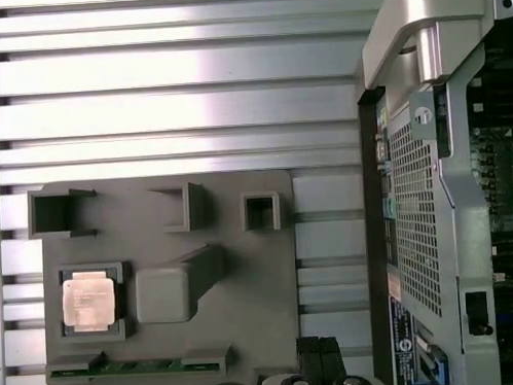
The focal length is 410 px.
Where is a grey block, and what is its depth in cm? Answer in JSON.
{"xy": [170, 290], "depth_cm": 21.1}
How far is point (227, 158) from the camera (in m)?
0.360
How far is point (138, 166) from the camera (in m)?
0.360
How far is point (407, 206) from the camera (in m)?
0.268
